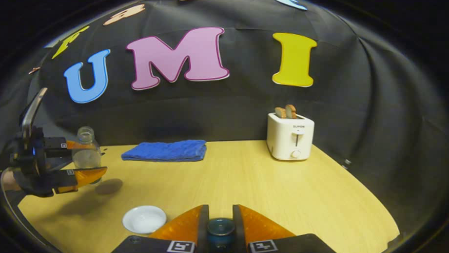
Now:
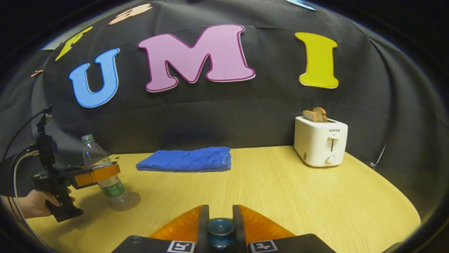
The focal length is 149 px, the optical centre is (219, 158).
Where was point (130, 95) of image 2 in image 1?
[118, 93]
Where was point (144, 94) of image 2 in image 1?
[130, 92]
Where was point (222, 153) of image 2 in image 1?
[198, 145]
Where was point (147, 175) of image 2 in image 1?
[130, 164]
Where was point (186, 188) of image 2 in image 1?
[162, 175]
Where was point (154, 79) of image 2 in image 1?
[139, 78]
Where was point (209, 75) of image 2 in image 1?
[187, 75]
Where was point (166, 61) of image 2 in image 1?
[150, 62]
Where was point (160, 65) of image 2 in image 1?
[144, 65]
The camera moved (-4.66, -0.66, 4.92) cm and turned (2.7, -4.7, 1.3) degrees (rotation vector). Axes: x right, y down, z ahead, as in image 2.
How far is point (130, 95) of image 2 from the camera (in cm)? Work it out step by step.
Same point in image 1: (118, 93)
Lens distortion: too large to triangulate
Depth by eye ≈ 41.8 cm
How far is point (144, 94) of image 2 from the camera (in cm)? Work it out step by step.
Same point in image 1: (130, 92)
Lens distortion: too large to triangulate
Depth by eye ≈ 41.7 cm
